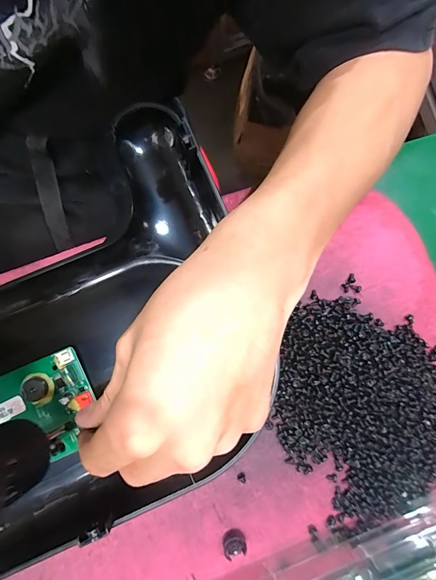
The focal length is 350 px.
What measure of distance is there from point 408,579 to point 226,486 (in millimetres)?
112

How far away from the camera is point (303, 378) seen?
22.3 cm

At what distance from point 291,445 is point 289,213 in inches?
5.93

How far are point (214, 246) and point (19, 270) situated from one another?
0.478 feet

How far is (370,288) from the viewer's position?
230 millimetres

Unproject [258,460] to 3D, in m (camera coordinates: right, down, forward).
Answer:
(0.026, 0.111, 0.224)

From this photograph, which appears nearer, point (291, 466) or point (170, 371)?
point (170, 371)

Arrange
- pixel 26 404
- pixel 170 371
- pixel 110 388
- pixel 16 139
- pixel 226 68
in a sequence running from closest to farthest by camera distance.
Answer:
pixel 170 371 < pixel 110 388 < pixel 26 404 < pixel 16 139 < pixel 226 68

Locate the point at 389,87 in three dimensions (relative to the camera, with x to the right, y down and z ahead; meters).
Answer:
(0.102, -0.121, 0.208)

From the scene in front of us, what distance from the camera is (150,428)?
126 mm

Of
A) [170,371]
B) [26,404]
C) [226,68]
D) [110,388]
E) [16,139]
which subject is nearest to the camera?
[170,371]

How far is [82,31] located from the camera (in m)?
0.27

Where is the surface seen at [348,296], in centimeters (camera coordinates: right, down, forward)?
(8.6, 0.5, 23.0)

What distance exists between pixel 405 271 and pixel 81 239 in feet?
1.17

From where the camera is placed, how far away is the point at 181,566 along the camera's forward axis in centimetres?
21.8

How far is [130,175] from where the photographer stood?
0.21m

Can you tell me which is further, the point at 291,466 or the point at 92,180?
the point at 92,180

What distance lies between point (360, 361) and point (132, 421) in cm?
15.0

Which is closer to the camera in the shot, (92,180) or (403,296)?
(403,296)

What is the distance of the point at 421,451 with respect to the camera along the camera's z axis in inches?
8.62

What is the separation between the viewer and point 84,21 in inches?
10.48

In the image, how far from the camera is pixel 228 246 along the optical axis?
151mm

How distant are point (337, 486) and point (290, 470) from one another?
1.26 inches
